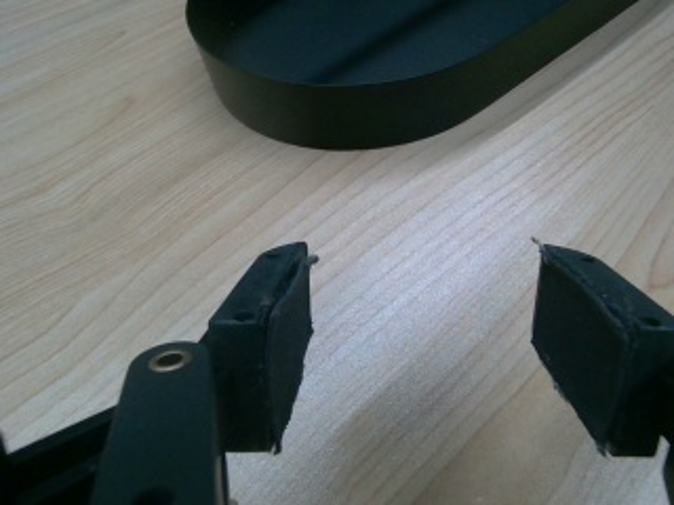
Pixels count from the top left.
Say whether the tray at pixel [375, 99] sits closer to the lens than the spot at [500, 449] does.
No
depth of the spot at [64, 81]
243 millimetres
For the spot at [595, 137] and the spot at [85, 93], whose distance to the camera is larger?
The spot at [85, 93]
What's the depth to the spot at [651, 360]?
64 millimetres
